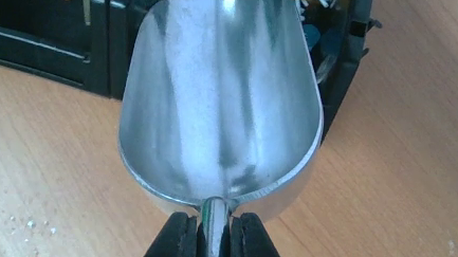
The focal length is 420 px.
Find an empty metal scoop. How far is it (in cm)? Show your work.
Location: (221, 101)
Opposite edges: (142, 184), (319, 140)
Size in pixels = √((319 − 142)² + (184 − 140)²) = 182 px
True size ≈ 4.8 cm
Depth = focal length × true size ÷ size in pixels = 420 × 4.8 ÷ 182 = 11.1 cm
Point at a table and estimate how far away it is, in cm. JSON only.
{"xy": [32, 222], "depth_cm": 25.7}
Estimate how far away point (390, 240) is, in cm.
24.3
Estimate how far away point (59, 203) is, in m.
0.26
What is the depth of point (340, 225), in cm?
24.6
